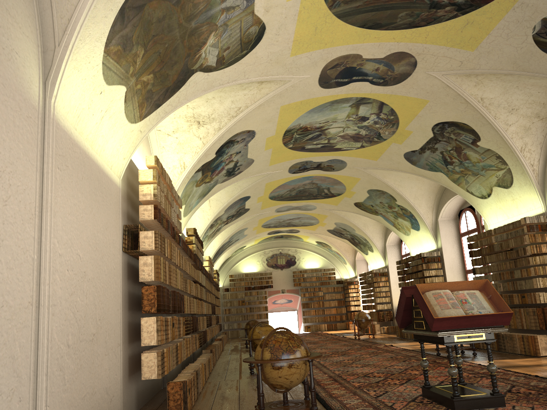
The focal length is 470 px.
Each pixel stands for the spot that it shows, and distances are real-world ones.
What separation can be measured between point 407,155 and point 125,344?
12363 millimetres

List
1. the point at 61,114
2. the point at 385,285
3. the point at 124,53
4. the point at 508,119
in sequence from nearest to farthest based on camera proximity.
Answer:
1. the point at 61,114
2. the point at 124,53
3. the point at 508,119
4. the point at 385,285

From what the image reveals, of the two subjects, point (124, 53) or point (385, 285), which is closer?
point (124, 53)

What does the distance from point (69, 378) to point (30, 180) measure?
7.60ft

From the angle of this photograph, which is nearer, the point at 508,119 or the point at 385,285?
the point at 508,119

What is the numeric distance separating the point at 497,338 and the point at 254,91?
10.5m

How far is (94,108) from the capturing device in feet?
21.5

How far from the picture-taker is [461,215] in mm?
20974

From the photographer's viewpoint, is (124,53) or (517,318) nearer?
(124,53)

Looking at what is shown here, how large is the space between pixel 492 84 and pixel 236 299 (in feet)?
94.1

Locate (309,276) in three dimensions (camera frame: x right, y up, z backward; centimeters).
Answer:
(288, -498, -3781)

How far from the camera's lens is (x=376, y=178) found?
2029 cm

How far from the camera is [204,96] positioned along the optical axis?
11337 millimetres

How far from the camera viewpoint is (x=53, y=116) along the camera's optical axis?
5.39m

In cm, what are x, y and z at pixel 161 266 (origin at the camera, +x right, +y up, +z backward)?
(-211, -98, -888)

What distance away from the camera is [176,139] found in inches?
489

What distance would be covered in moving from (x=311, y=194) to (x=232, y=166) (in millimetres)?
9088

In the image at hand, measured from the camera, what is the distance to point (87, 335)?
242 inches

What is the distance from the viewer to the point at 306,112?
45.8 feet

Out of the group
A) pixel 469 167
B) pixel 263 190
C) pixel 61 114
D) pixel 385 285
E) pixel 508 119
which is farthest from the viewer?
pixel 385 285

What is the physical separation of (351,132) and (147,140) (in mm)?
7168

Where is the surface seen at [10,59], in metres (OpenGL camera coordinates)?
(-2.55, 1.51, -4.61)

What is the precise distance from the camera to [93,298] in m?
6.49
